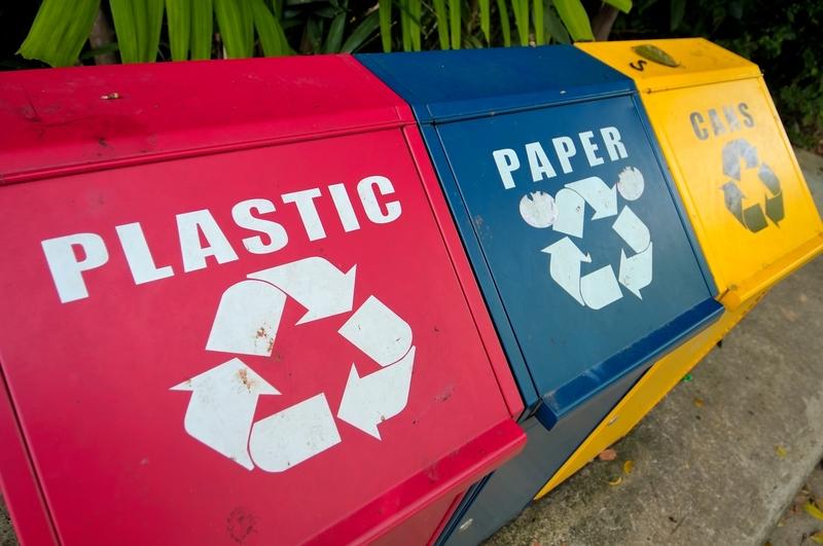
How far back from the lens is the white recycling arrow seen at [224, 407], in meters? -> 0.702 m
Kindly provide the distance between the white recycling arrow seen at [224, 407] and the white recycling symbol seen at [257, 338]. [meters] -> 0.081 m
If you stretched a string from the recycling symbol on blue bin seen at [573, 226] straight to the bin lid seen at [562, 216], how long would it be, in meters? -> 0.025 m
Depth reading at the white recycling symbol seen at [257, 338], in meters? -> 0.733 m
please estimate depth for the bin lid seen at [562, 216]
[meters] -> 1.004 m
